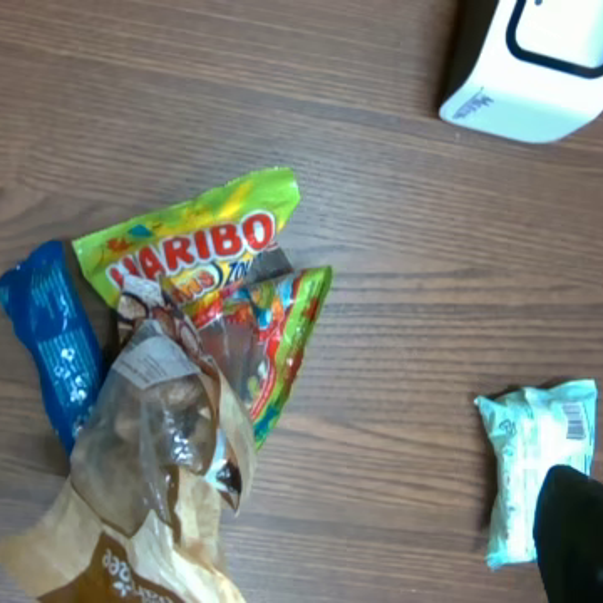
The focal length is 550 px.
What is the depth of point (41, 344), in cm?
31.0
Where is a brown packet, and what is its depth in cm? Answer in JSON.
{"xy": [123, 545], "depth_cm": 27.1}
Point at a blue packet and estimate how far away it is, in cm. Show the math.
Position in the image: (32, 287)
Endpoints: (33, 358), (93, 332)
Size in the image = sqrt((93 - 33)^2 + (358 - 332)^2) = 65 px
Real size: about 3.7 cm
Distance = focal length * real size / size in the image = 550 * 3.7 / 65 = 31.3 cm
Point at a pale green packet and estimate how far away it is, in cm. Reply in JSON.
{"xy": [538, 421], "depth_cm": 36.2}
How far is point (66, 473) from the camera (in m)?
0.36
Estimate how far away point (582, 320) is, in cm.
39.5
